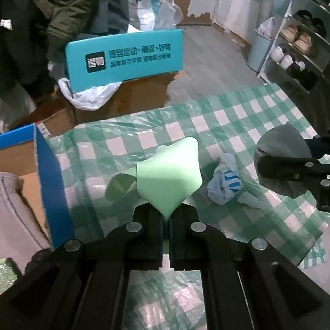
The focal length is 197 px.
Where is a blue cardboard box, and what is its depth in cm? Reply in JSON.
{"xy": [48, 174], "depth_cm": 22.0}
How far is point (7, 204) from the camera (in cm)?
20.5
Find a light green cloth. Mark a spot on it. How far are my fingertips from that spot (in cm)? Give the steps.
Where the fingertips would meet: pixel (162, 188), depth ≈ 13.1 cm
Light green cloth: pixel (170, 174), depth ≈ 10.5 cm
Ahead = object depth − fingertip depth = 10.5 − 13.1 = -2.6 cm
Right of the fingertips ≈ 0.4 cm
Down from the fingertips ≈ -1.4 cm
Distance = √(ahead² + right² + down²) = √((-2.6)² + 0.4² + (-1.4)²) = 3.0 cm
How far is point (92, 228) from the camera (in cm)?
25.0
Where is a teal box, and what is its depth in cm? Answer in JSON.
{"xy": [126, 61], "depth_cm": 50.3}
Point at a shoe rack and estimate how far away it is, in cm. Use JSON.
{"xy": [315, 26], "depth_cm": 74.6}
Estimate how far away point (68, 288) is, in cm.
4.5
